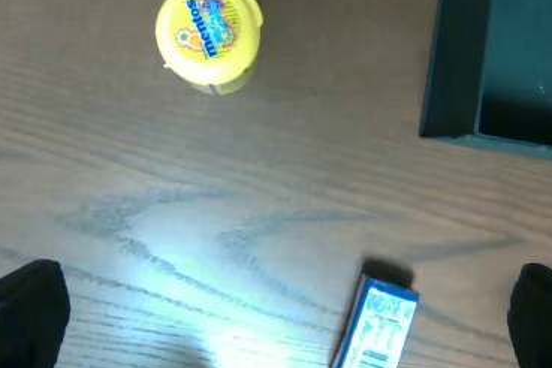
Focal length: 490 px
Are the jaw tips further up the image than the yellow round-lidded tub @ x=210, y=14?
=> No.
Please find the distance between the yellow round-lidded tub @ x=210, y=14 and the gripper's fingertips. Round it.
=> About 7 inches from the yellow round-lidded tub @ x=210, y=14.
